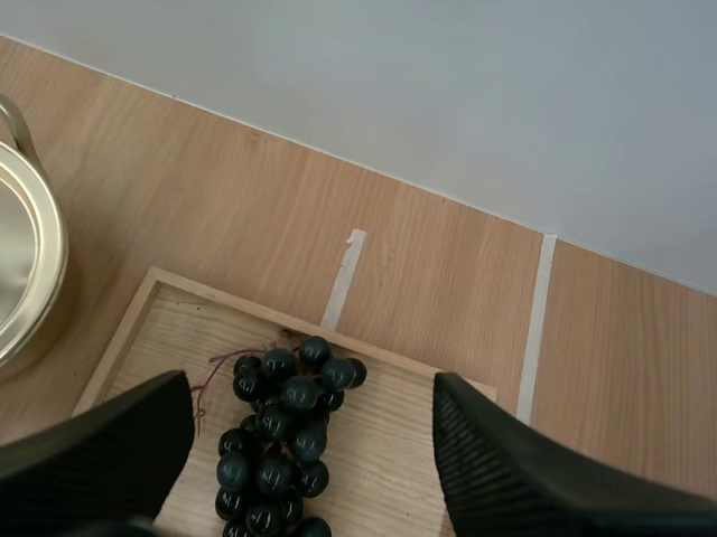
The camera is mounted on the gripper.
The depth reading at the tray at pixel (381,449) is 30 cm.
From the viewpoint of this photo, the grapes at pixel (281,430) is 24 cm away.
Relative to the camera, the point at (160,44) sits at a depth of 32 cm.
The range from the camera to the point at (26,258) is 24 cm.
